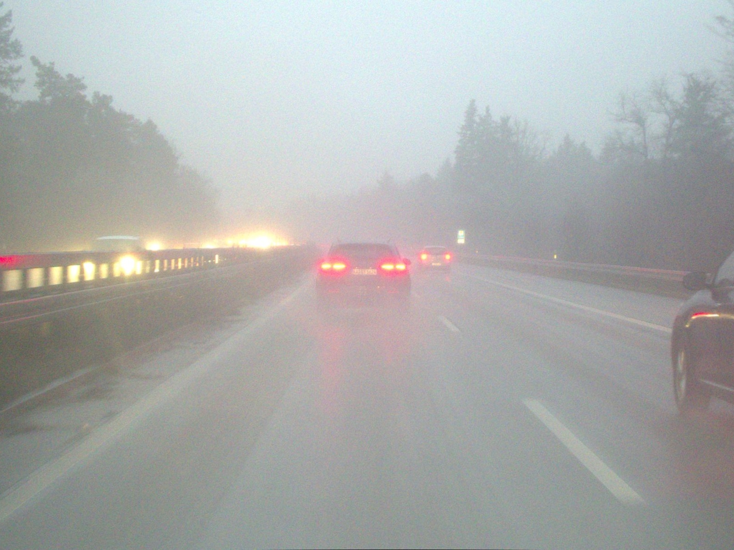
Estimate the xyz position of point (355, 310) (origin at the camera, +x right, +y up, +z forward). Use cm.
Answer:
(-22, -66, 2951)

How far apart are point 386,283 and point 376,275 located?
0.23 m

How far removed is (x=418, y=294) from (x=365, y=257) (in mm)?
1207

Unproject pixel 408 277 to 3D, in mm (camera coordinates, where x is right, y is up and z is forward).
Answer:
(776, -52, 29542)

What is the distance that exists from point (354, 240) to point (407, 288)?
1335 millimetres

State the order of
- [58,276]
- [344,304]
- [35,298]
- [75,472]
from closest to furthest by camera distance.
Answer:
1. [75,472]
2. [35,298]
3. [58,276]
4. [344,304]

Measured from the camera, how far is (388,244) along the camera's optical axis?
29630 millimetres

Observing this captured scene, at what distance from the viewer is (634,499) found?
960cm

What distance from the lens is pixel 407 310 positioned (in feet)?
97.1

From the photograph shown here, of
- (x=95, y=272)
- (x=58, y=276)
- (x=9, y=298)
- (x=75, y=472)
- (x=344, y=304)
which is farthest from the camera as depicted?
(x=344, y=304)

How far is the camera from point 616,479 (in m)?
10.4

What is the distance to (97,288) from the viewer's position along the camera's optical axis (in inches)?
937

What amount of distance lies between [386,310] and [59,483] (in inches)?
777

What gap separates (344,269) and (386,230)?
1127mm

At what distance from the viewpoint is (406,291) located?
29.6 m

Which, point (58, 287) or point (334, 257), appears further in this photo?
point (334, 257)

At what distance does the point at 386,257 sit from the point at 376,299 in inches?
31.9

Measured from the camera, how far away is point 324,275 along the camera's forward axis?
29.5 m

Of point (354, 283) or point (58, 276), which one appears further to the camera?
point (354, 283)

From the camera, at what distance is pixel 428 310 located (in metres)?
29.6

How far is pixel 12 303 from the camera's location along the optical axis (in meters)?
18.4

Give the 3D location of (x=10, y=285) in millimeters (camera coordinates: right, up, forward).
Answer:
(-4182, -127, 18505)

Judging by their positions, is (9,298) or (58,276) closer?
(9,298)
